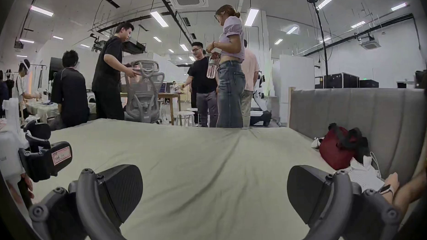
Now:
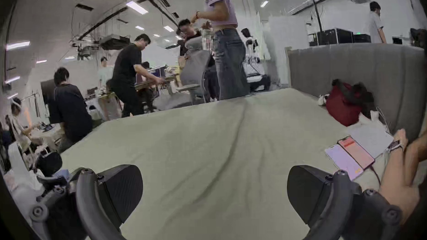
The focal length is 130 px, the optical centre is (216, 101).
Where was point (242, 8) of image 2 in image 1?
[257, 42]
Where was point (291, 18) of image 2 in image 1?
[301, 58]
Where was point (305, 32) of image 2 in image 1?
[313, 74]
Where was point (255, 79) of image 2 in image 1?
[256, 114]
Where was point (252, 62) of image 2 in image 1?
[256, 97]
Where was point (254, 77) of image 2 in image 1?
[255, 112]
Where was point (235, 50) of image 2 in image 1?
[240, 81]
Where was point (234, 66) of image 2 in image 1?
[238, 96]
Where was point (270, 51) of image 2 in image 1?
[276, 88]
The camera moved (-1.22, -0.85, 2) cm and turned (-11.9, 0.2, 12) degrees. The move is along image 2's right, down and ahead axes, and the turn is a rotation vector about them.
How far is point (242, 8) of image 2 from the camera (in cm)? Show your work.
Match in image 1: (257, 42)
Lens distortion: too large to triangulate
Estimated depth ≈ 474.5 cm
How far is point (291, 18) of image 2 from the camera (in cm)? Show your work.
Match in image 1: (301, 58)
Lens distortion: too large to triangulate
Estimated depth ≈ 238.7 cm
